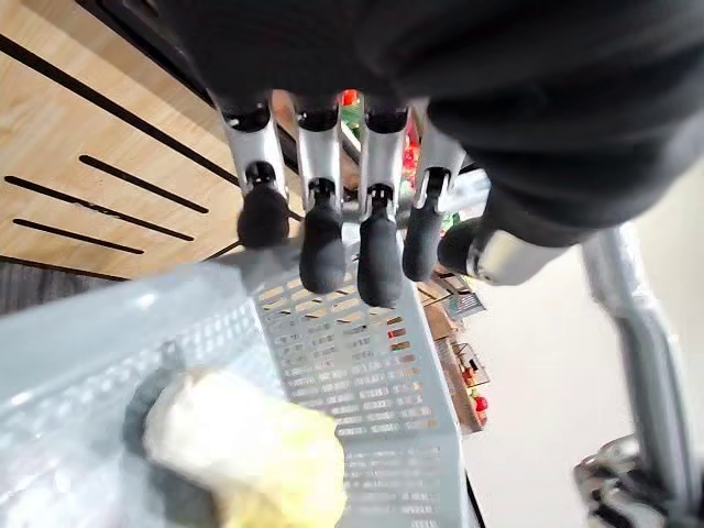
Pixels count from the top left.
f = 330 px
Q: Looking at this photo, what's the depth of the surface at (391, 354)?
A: Maybe 34.7cm.
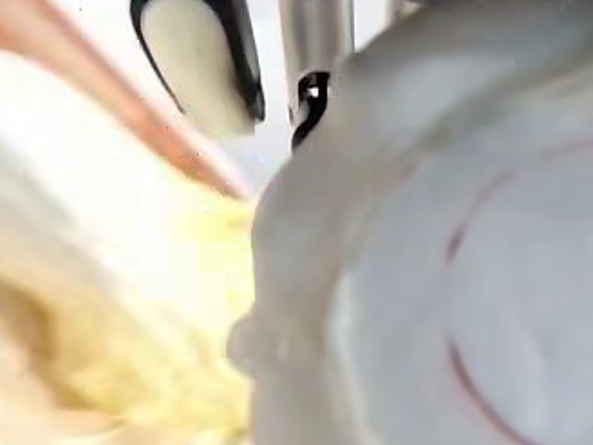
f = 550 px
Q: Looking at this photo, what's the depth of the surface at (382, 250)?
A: Maybe 6.9cm.
